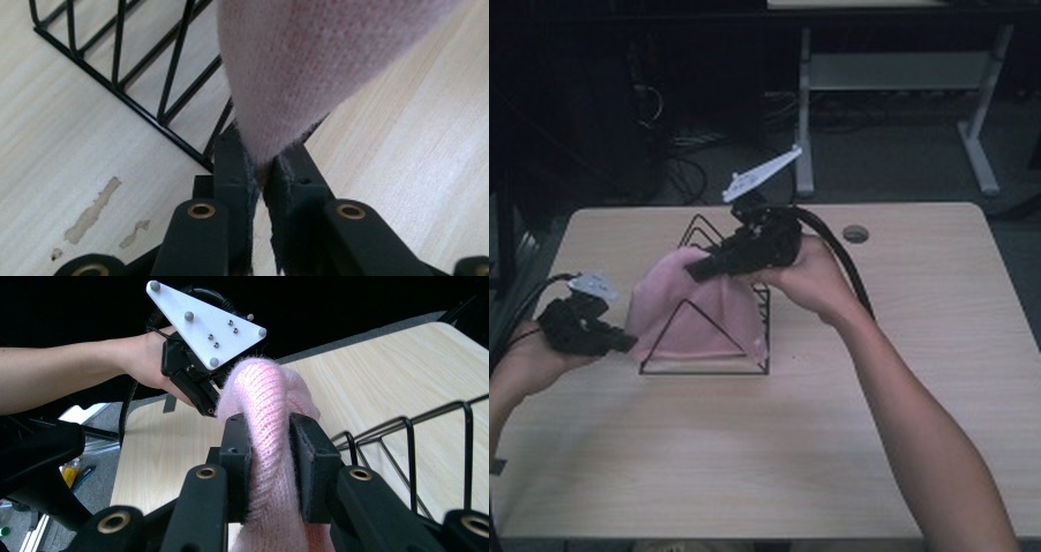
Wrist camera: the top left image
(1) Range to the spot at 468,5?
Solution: Its depth is about 0.220 metres.
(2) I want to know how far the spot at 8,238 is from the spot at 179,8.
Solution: It's about 0.157 metres.
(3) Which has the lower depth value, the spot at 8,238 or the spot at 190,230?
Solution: The spot at 190,230 is closer to the camera.
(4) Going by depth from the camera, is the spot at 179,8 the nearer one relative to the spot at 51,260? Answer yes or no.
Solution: No
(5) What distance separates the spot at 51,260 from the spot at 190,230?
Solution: Looks like 0.136 metres.
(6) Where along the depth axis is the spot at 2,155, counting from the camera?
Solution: It's 0.172 metres away.
